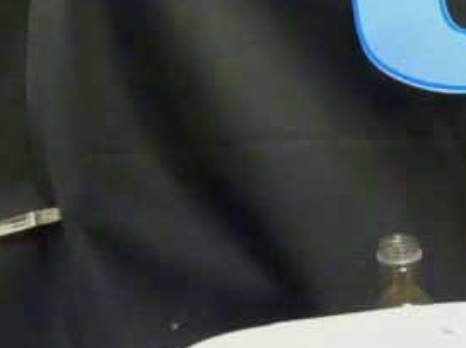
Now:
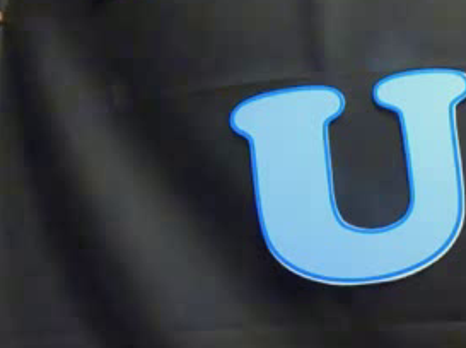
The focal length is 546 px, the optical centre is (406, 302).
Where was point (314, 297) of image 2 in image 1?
[413, 109]
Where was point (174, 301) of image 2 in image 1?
[251, 113]
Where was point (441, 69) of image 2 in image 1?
out of view
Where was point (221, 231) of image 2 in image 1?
[309, 38]
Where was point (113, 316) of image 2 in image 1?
[181, 133]
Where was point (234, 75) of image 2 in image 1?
out of view
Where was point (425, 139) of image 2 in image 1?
out of view
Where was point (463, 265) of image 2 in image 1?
out of view
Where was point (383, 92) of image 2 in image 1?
out of view
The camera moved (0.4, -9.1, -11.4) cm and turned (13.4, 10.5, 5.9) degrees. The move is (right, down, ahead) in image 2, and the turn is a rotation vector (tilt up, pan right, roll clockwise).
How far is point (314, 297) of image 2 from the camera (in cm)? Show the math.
Same point in image 1: (413, 109)
Lens distortion: too large to triangulate
Depth ≈ 72.4 cm
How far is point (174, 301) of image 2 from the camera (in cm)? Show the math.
Same point in image 1: (251, 113)
Lens distortion: too large to triangulate
Depth ≈ 73.6 cm
